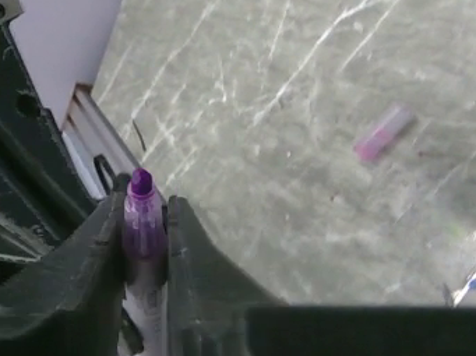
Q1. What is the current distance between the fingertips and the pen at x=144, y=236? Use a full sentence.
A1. The Euclidean distance from the gripper fingertips to the pen at x=144, y=236 is 2.6 cm.

